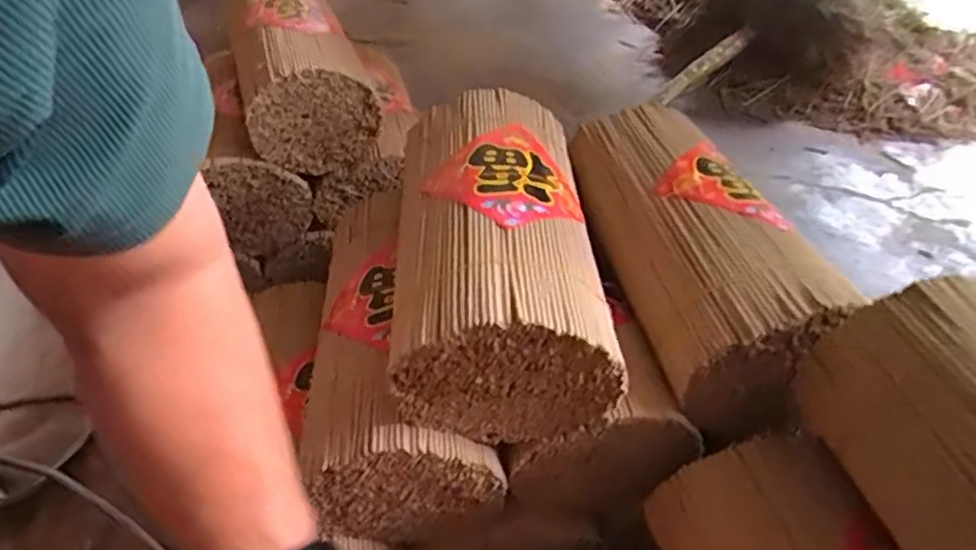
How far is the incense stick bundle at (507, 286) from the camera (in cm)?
54.3
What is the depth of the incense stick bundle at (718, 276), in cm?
58.0
